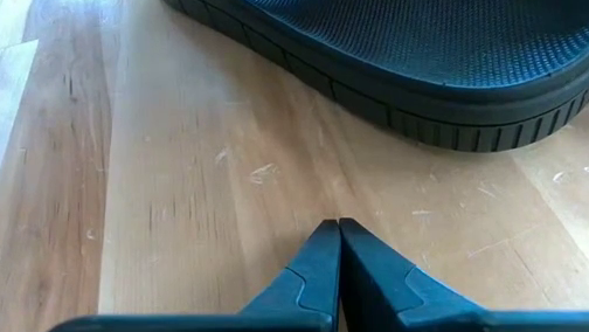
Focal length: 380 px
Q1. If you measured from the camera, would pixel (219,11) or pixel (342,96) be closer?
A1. pixel (342,96)

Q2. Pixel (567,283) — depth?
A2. 9.2 centimetres

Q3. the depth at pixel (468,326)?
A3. 3.7 centimetres

